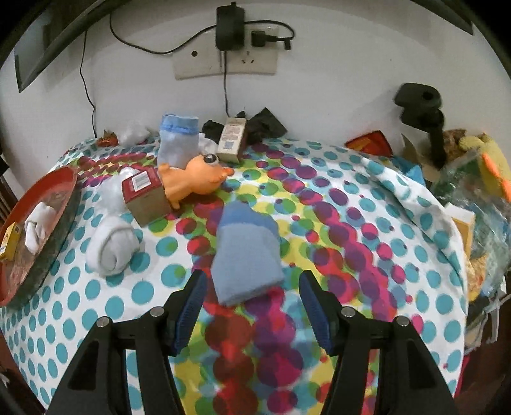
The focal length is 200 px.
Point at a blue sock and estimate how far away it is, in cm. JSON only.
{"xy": [245, 267], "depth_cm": 13.2}
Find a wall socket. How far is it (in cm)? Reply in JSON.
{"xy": [199, 58], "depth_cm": 22.4}
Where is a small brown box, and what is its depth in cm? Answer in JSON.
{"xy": [146, 200], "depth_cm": 18.2}
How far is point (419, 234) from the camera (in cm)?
18.3
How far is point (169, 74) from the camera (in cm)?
25.2
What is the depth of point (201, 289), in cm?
10.3
